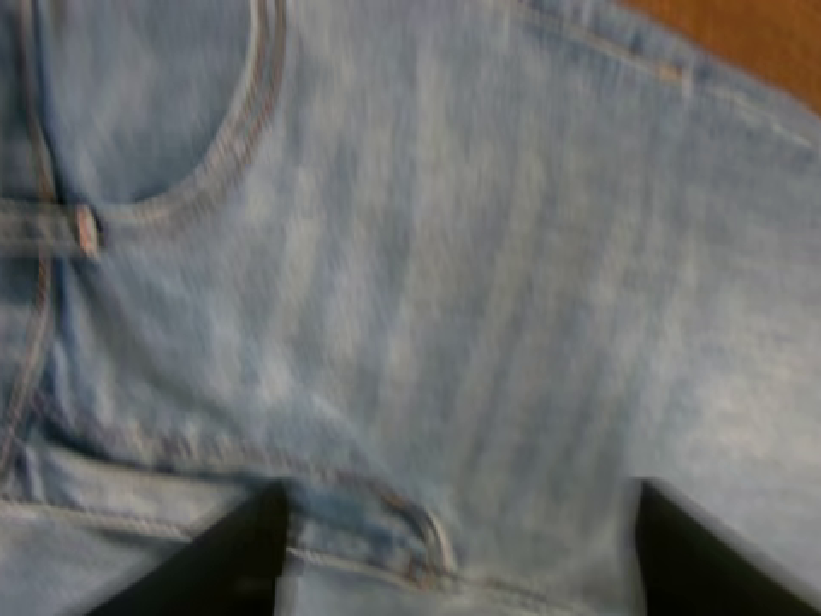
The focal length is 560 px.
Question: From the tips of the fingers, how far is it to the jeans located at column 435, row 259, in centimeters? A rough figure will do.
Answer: 11

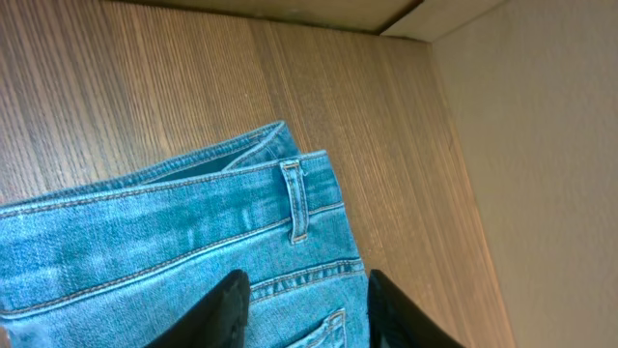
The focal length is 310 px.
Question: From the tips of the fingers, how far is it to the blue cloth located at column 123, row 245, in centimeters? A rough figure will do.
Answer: 12

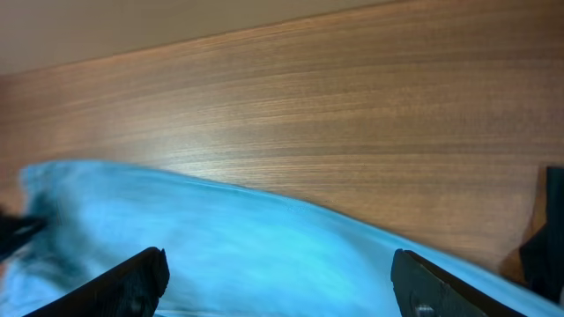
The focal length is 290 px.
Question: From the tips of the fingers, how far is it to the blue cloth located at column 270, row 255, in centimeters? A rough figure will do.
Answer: 32

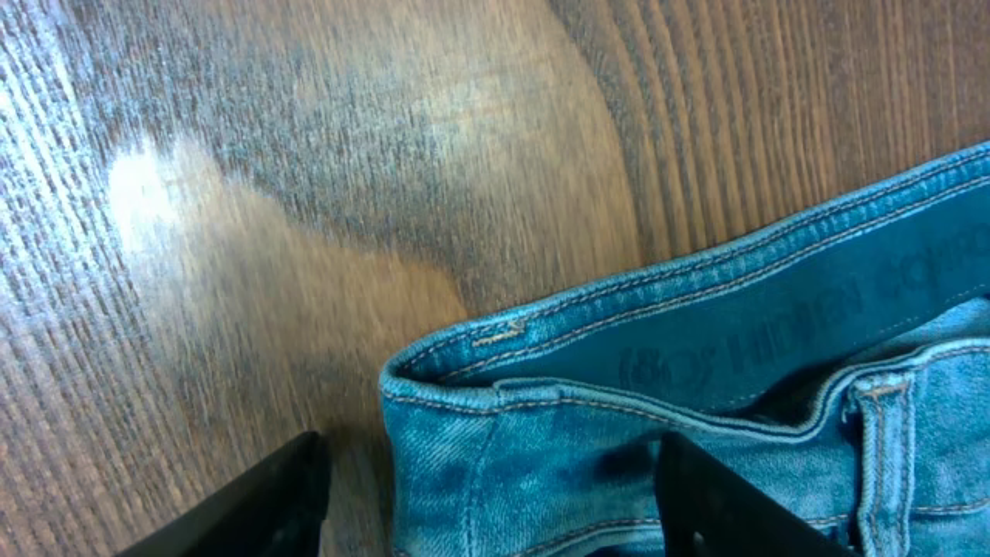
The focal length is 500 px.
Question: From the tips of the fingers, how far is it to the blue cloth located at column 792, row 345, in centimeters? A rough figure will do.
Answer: 8

